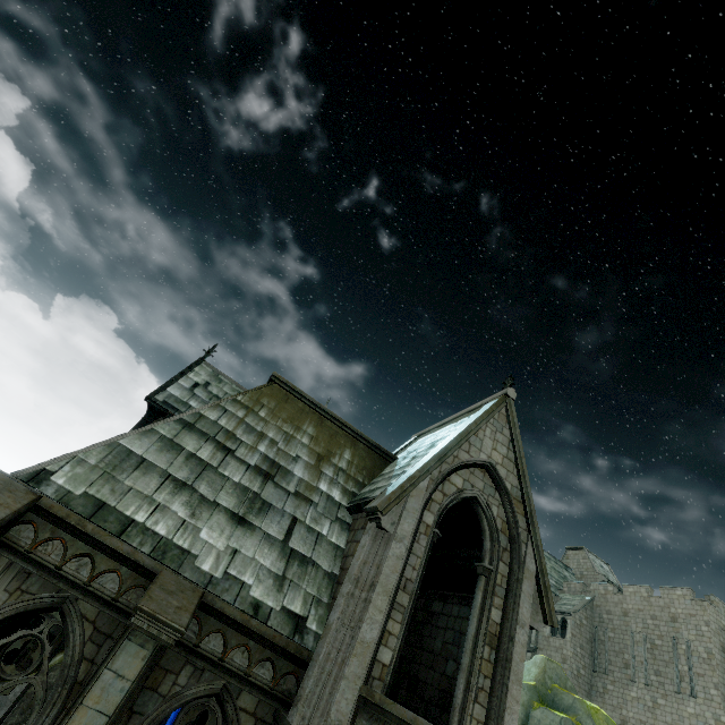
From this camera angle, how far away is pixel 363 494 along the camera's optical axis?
411 inches

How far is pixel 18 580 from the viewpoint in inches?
245

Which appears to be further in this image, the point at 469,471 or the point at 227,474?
the point at 469,471

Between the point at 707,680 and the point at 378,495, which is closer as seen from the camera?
the point at 378,495

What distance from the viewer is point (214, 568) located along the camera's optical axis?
7.38m

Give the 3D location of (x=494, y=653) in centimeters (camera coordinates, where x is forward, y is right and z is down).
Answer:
(816, 297, 654)

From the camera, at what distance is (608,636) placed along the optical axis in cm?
3253

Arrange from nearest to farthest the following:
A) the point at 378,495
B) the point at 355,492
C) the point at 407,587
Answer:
the point at 407,587 → the point at 378,495 → the point at 355,492

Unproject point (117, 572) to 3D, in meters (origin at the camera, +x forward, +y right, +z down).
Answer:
(6.51, -4.40, 3.77)

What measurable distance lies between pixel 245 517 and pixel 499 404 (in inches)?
312

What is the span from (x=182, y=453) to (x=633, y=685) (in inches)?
1597

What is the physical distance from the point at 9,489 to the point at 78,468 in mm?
1111

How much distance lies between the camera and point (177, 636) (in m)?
5.98

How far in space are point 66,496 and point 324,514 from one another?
18.7 feet

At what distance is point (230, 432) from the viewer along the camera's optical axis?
32.6ft

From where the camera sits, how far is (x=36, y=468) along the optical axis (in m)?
6.79

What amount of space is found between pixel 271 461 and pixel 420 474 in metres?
4.10

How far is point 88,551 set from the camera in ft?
21.2

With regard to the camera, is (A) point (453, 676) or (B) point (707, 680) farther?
(B) point (707, 680)

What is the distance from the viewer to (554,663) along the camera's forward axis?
2586 cm

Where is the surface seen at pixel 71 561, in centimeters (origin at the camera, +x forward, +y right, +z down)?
(634, -508, 348)

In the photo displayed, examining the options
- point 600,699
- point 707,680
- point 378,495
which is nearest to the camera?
point 378,495

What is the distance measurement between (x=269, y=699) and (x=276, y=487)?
4120mm
